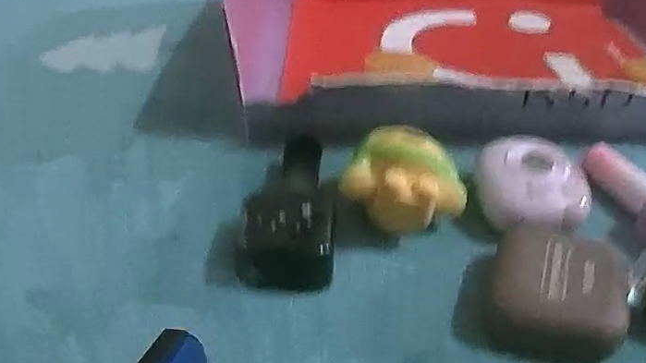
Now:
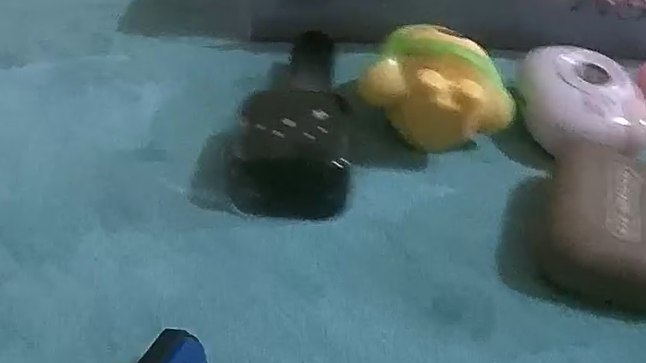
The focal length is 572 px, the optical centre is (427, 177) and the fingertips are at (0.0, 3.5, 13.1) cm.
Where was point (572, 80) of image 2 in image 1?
[518, 170]
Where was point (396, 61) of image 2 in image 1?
[369, 162]
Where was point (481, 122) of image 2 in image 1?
[440, 210]
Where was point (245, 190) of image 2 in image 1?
[249, 271]
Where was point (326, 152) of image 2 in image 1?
[314, 238]
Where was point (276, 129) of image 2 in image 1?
[273, 219]
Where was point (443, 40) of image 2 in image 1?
[408, 142]
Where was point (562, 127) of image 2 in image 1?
[508, 211]
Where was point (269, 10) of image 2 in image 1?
[264, 117]
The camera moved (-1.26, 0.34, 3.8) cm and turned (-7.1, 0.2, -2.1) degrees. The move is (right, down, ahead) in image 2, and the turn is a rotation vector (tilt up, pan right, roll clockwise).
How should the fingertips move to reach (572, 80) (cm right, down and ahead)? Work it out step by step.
In image 1: (518, 170)
Lens distortion: too large to triangulate
Depth: about 18.3 cm
Right of the camera: about 4.8 cm
Down from the camera: about -3.2 cm
From the fingertips = (right, down, depth) - fingertips = (4.8, -3.2, 18.3) - (0.0, 3.5, 13.1) = (4.8, -6.7, 5.2) cm
Would closing now pinch that exact spot? no
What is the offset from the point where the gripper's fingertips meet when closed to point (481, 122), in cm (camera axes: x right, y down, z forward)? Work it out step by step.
In image 1: (440, 210)
Lens distortion: small
Without the rotation = (440, 210) rotated by (7.1, -0.2, 2.1) degrees = (438, 139)
Shift in x = 438 - 481 = -43 px
Pixels from centre = 438 - 427 = 11 px
Depth = (focal length * move right - pixels from centre * move ahead) / shift = (572 * (-1.26) - 11 * 3.8) / (-43) = (-720.72 - 41.8) / (-43) = -762.52 / (-43) = 17.7 cm
Right of the camera = (x - centre x) * depth / focal length = (481 - 427) * 17.7 / 572 = 1.7 cm
Down from the camera = (y - centre y) * depth / focal length = (122 - 177) * 17.7 / 572 = -1.7 cm
From the fingertips = (right, down, depth) - fingertips = (1.7, -1.7, 17.7) - (0.0, 3.5, 13.1) = (1.7, -5.2, 4.6) cm
Would closing now pinch that exact spot? no
